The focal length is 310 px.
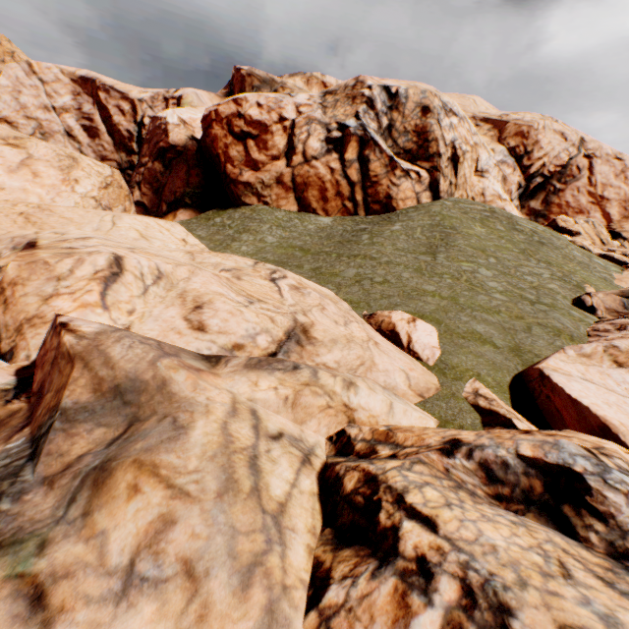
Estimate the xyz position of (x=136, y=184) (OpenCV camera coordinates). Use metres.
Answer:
(-21.93, -16.01, 38.66)

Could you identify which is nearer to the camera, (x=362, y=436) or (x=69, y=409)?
(x=69, y=409)

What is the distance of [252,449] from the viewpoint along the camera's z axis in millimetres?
5293

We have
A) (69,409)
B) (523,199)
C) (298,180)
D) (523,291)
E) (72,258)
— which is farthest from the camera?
(523,199)

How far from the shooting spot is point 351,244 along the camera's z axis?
84.1ft

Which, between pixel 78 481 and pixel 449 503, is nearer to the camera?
pixel 449 503

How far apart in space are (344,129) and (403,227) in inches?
502

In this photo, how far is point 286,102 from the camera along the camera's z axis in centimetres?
3284

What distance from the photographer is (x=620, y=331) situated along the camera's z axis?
14.1m

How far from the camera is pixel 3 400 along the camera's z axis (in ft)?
20.8

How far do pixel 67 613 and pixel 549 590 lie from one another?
453 centimetres

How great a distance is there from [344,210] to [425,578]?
33536mm

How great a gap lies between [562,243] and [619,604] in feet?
116

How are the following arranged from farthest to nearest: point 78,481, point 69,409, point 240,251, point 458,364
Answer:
point 240,251, point 458,364, point 69,409, point 78,481

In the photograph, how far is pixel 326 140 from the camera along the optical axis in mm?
31766

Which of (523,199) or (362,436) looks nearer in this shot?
(362,436)

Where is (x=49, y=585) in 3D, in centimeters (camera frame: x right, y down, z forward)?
(-278, 285, 331)

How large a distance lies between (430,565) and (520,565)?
0.82m

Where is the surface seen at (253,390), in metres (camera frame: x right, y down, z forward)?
(-1.38, 1.71, 7.05)

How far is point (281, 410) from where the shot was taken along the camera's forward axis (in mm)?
7020

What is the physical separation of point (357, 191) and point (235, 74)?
109 feet

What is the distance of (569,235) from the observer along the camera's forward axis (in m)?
40.1

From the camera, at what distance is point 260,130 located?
32.7 m
